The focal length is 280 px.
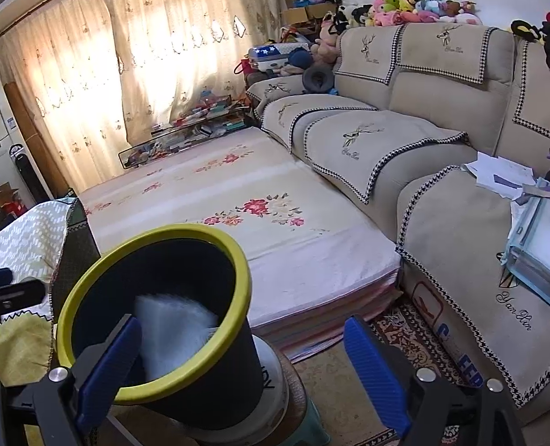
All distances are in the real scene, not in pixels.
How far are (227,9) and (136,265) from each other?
2.81 meters

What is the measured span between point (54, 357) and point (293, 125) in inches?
58.55

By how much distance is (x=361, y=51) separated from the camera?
1.50 m

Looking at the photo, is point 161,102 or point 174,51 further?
point 161,102

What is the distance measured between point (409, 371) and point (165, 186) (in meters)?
1.83

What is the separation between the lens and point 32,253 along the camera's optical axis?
0.920 feet

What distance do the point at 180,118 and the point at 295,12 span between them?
1.51 meters

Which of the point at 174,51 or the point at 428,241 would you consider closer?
the point at 428,241

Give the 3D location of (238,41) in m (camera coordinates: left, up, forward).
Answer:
(0.300, 1.833, 2.310)

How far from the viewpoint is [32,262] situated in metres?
0.26

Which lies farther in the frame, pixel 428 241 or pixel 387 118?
pixel 387 118

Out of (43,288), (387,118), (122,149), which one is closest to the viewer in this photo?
(43,288)

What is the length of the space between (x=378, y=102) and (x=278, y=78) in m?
0.83

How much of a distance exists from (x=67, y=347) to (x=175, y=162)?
205.2 centimetres

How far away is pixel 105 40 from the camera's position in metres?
1.84

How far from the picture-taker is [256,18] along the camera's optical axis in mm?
2209

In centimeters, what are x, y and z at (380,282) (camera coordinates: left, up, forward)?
(-34.1, -18.1, 81.8)

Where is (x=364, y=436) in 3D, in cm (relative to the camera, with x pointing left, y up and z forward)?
(-27.6, -58.6, 57.0)

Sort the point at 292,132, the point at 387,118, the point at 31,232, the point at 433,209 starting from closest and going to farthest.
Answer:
the point at 31,232 < the point at 433,209 < the point at 387,118 < the point at 292,132

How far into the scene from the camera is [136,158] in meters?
2.31

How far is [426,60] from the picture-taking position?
1049mm

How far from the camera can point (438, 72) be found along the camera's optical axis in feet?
3.26

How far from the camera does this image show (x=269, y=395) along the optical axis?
0.38 metres
